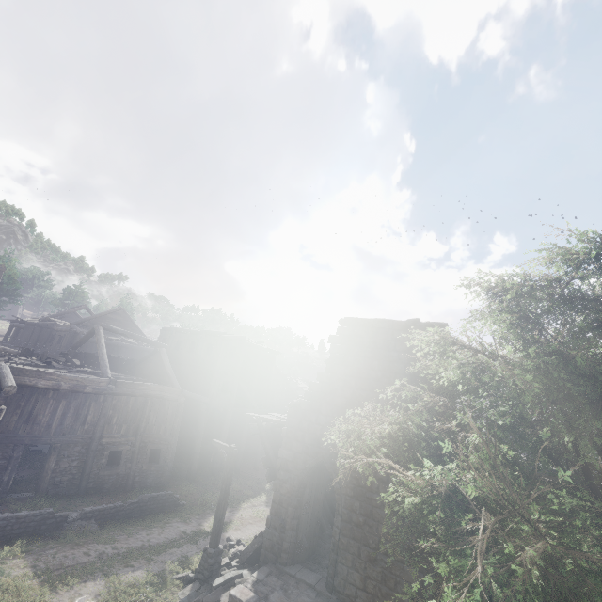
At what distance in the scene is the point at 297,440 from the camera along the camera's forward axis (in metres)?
12.4

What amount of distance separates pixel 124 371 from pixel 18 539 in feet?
49.9

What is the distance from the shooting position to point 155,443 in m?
19.0

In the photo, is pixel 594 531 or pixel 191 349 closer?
pixel 594 531

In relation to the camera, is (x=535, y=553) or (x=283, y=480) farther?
(x=283, y=480)

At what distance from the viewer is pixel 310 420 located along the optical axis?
488 inches

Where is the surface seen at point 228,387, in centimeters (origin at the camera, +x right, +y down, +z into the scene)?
(-593, 701, 2450)

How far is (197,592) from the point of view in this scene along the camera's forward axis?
1042cm

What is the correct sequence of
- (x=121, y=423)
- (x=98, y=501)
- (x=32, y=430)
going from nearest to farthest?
1. (x=32, y=430)
2. (x=98, y=501)
3. (x=121, y=423)

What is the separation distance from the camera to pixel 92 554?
11156mm

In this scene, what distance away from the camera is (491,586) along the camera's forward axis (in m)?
2.60

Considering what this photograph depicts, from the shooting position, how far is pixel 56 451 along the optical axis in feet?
49.2

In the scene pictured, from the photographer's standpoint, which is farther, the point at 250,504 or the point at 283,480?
the point at 250,504

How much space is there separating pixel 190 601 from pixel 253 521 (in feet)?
24.1

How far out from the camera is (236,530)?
1543 cm

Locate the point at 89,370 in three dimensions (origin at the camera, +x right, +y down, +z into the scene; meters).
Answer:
(-13.30, 4.35, 18.95)

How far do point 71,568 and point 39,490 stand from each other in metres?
6.35

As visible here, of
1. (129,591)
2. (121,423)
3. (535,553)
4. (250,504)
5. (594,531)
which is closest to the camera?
(535,553)

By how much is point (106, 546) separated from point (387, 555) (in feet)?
35.0

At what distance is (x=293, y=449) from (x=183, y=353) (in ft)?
56.4

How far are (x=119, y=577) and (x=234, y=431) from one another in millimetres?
17576

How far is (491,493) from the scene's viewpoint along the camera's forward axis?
124 inches

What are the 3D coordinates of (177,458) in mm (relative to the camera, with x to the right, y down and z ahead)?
(-9946, 12669, 24203)
